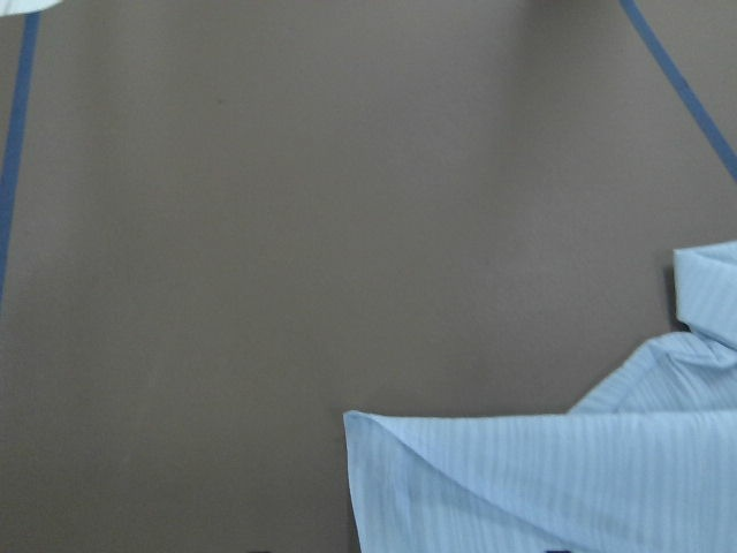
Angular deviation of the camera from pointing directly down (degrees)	28
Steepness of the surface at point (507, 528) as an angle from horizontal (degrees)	3
